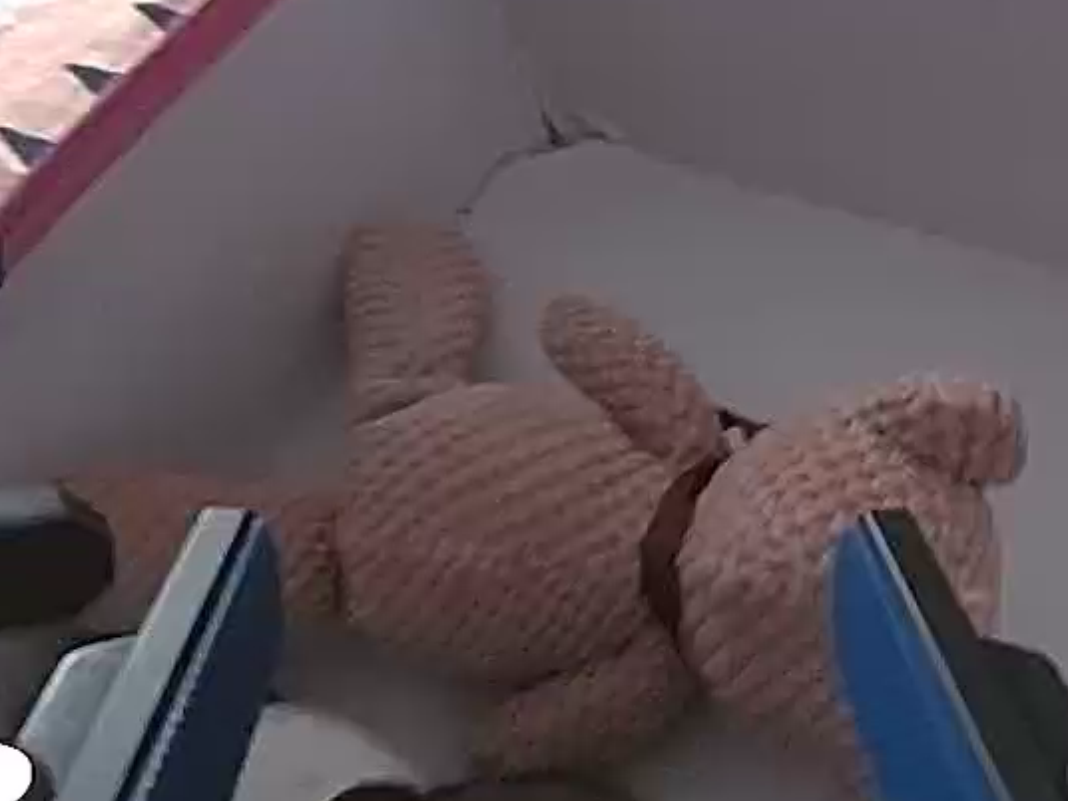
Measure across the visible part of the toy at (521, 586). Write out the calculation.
True size ≈ 8.4 cm
Edges: (474, 748), (604, 307)
Size in the image = √((604 − 474)² + (748 − 307)²) = 460 px
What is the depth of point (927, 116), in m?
0.250
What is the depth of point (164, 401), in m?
0.251
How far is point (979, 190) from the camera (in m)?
0.257
